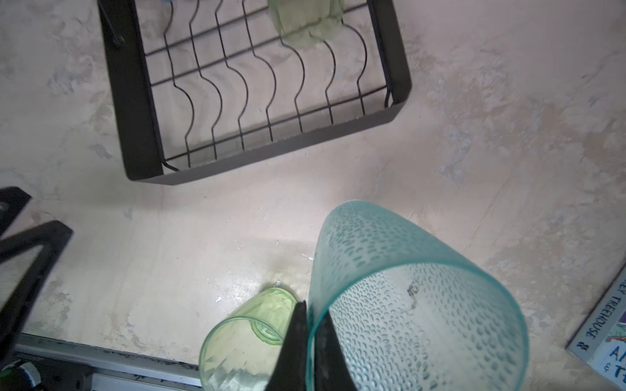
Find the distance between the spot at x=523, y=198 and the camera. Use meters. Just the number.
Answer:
0.243
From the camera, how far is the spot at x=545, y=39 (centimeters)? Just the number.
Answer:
24.3
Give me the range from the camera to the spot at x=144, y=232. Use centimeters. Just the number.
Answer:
30.4
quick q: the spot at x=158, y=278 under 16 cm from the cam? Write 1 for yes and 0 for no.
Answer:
0
